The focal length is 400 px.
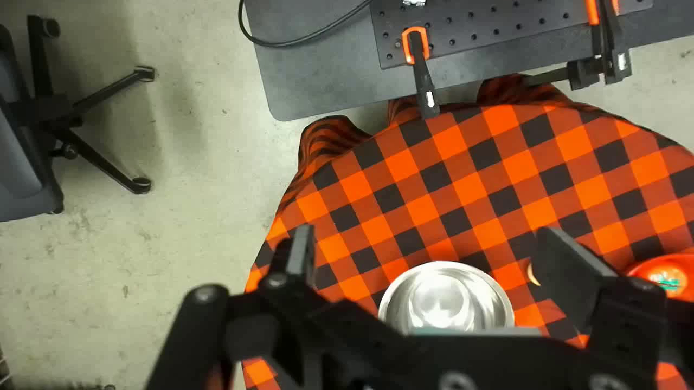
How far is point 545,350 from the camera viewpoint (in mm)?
91

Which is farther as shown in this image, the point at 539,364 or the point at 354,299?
the point at 354,299

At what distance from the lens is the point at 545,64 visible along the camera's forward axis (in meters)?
0.48

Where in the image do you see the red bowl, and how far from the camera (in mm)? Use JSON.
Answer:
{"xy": [646, 265], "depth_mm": 570}

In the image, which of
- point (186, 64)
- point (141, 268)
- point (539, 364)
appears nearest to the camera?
point (539, 364)

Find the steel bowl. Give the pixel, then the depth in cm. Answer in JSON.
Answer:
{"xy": [441, 298], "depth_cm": 66.9}

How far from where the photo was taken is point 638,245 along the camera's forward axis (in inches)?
24.22

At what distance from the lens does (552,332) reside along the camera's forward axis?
2.191 feet

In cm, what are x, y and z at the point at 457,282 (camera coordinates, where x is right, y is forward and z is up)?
(18.2, 65.7, -14.2)

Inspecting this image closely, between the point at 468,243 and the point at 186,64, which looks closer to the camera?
the point at 468,243

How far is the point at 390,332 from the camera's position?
8.8cm

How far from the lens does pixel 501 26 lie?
46.4cm

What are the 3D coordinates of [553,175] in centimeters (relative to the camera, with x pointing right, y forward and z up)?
(31.4, 60.7, 3.2)

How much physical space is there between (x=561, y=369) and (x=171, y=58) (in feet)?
5.23

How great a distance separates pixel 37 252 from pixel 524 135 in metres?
1.97

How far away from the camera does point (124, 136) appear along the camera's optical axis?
152.1 cm

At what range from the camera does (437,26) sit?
0.47m

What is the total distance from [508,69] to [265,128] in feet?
3.56

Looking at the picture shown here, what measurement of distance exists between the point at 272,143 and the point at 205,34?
437 millimetres

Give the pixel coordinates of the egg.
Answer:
(531,274)
